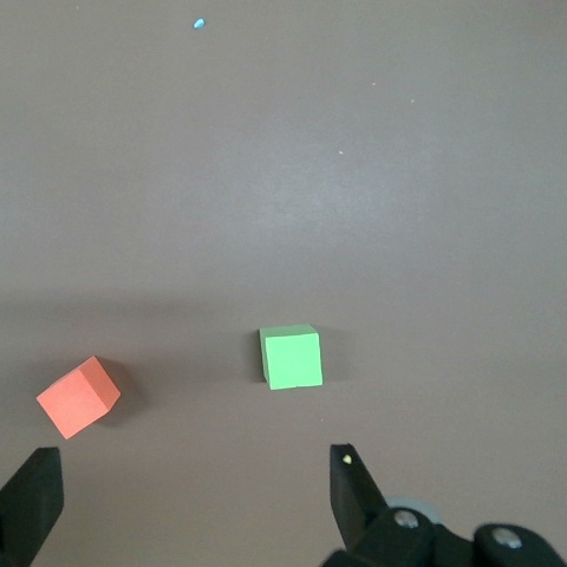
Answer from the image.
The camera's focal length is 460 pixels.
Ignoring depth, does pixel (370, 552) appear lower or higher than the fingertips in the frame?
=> Lower
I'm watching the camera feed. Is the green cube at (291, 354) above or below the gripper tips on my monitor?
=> Above
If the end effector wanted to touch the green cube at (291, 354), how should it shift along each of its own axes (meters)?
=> Right: 0.084 m, then down: 0.056 m, then forward: 0.336 m
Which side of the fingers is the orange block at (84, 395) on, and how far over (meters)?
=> Left: 0.146 m
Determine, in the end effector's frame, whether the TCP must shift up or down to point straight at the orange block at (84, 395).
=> Down
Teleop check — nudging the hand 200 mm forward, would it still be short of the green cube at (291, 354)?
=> Yes
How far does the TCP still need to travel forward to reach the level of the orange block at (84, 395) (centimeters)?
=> 33.8 cm
